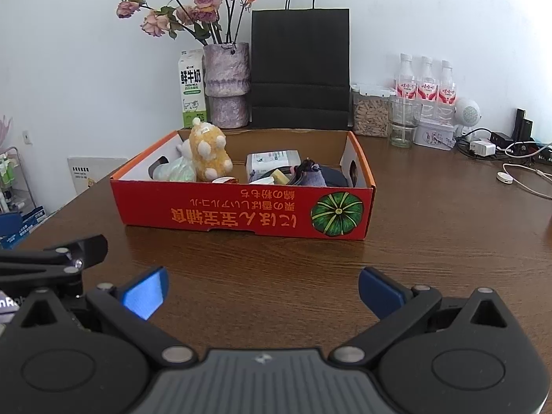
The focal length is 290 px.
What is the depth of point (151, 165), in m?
0.442
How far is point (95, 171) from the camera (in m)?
1.178
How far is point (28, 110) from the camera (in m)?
1.138
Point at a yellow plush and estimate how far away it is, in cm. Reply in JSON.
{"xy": [206, 143], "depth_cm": 42.8}
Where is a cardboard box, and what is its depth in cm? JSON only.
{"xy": [284, 211], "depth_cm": 33.0}
